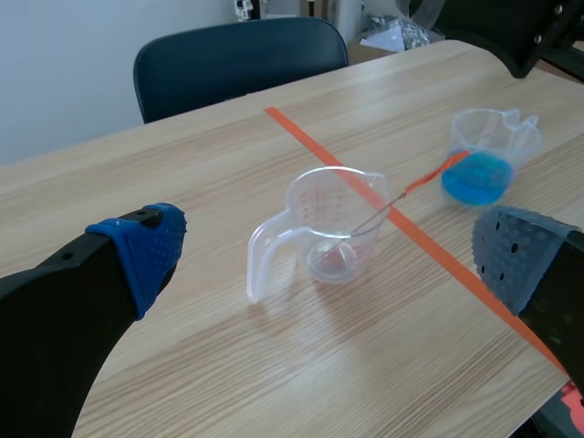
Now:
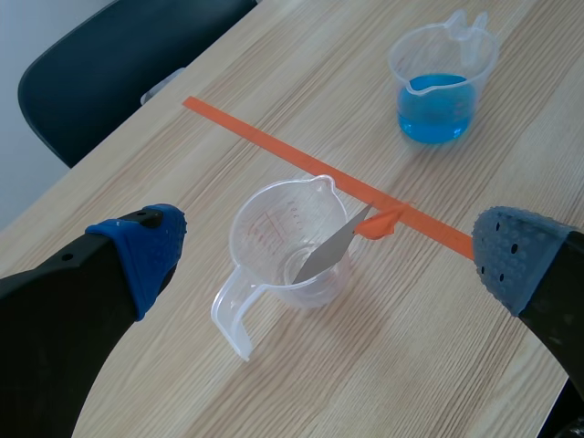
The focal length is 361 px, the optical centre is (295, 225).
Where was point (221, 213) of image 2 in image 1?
[269, 193]
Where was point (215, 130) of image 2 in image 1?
[285, 135]
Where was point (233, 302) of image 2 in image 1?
[269, 238]
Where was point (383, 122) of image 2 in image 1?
[428, 175]
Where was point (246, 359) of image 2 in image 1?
[254, 303]
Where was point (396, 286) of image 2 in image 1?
[403, 293]
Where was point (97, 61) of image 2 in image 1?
[207, 57]
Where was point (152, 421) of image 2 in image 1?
[149, 325]
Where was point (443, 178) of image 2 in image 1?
[467, 229]
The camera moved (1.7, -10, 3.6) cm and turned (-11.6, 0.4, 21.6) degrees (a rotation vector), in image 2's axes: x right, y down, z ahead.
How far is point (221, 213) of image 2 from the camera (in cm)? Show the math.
Same point in image 1: (269, 193)
Lens distortion: small
With the camera's turn undone = (269, 193) rotated by (11.6, -0.4, -21.6) degrees = (241, 132)
Shift in y = 132 - 213 = -81 px
Pixels from centre = 132 - 225 = -93 px
Depth = (focal length * move down - pixels from centre * move ahead) / shift = (361 * (-10) - (-93) * 3.6) / (-81) = (-3610 - (-334.8)) / (-81) = -3275.2 / (-81) = 40.4 cm
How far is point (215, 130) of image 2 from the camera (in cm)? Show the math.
Same point in image 1: (285, 135)
Lens distortion: small
With the camera's turn undone = (285, 135) rotated by (11.6, -0.4, -21.6) degrees = (233, 65)
Shift in y = 65 - 130 = -65 px
Pixels from centre = 65 - 225 = -160 px
Depth = (focal length * move down - pixels from centre * move ahead) / shift = (361 * (-10) - (-160) * 3.6) / (-65) = (-3610 - (-576)) / (-65) = -3034 / (-65) = 46.7 cm
